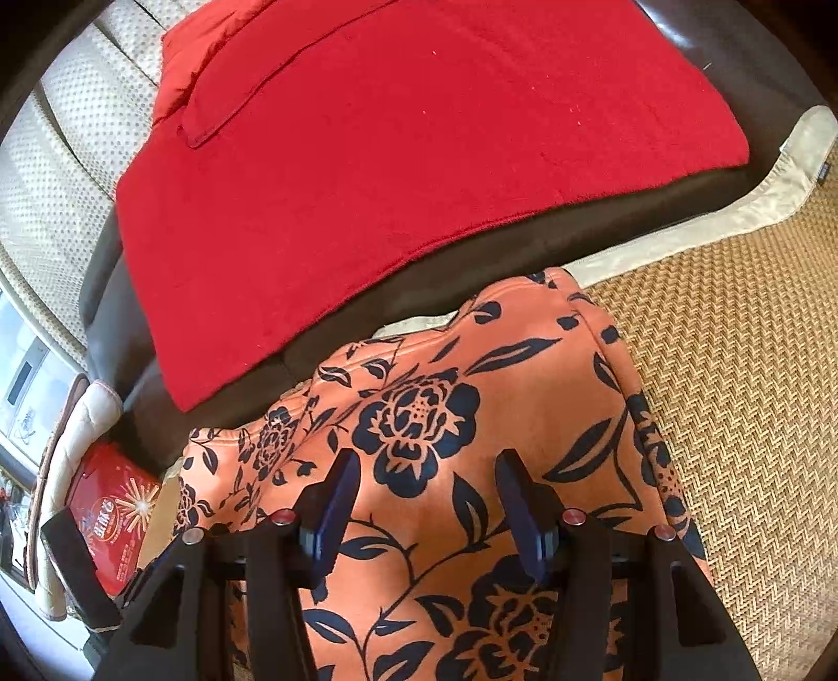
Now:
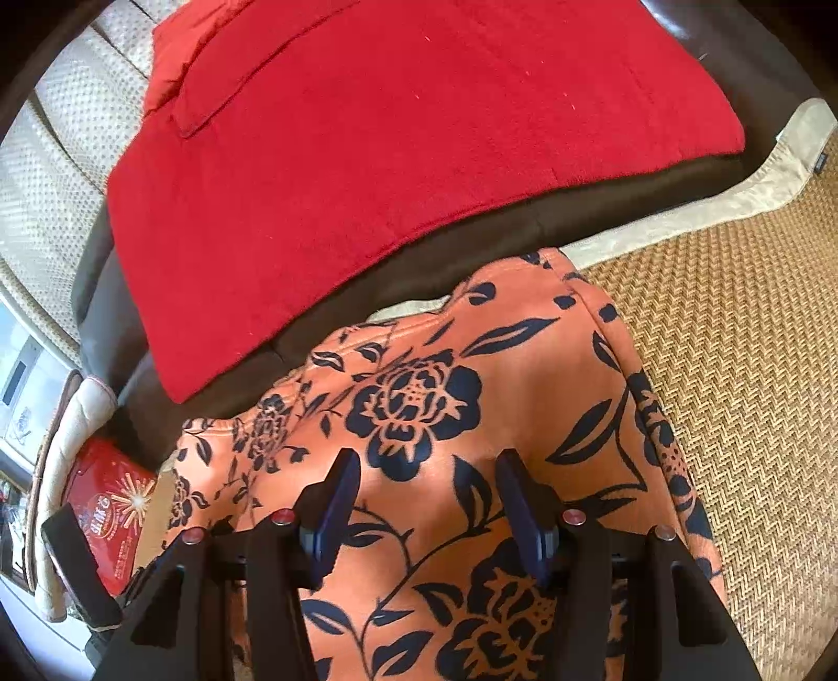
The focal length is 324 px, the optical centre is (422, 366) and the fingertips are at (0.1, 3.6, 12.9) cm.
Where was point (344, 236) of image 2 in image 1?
[351, 252]
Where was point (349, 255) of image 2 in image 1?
[356, 270]
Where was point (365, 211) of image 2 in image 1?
[372, 227]
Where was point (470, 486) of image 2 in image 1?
[467, 504]
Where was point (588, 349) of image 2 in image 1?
[589, 370]
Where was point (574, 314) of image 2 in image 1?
[576, 335]
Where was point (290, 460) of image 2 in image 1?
[297, 473]
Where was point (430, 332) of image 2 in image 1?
[436, 349]
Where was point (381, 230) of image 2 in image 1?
[388, 246]
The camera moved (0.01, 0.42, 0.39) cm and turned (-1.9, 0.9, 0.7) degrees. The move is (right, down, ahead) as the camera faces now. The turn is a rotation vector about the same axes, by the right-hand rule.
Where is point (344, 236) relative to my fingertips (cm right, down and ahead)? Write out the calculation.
Match in image 1: (351, 252)
Lens distortion: small
With the camera's turn undone = (351, 252) rotated by (1.9, -0.9, -0.7) degrees = (343, 240)
Parallax in y = 240 − 236 = 4 px, too small to triangulate
Depth ≈ 30.3 cm
Right of the camera ≈ -8.0 cm
Down from the camera ≈ -13.2 cm
From the fingertips = (right, down, depth) − fingertips = (-8.0, -13.2, 30.3) − (0.1, 3.6, 12.9) = (-8.1, -16.8, 17.4) cm
Would closing now pinch that exact spot? no
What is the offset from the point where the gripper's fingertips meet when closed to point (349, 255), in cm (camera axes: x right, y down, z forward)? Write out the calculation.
Match in image 1: (356, 270)
Lens distortion: small
With the camera's turn undone = (356, 270) rotated by (1.9, -0.9, -0.7) degrees = (349, 259)
Parallax in y = 259 − 255 = 4 px, too small to triangulate
Depth ≈ 30.9 cm
Right of the camera ≈ -7.5 cm
Down from the camera ≈ -11.3 cm
From the fingertips = (right, down, depth) − fingertips = (-7.5, -11.3, 30.9) − (0.1, 3.6, 12.9) = (-7.6, -14.9, 18.0) cm
Would closing now pinch that exact spot? no
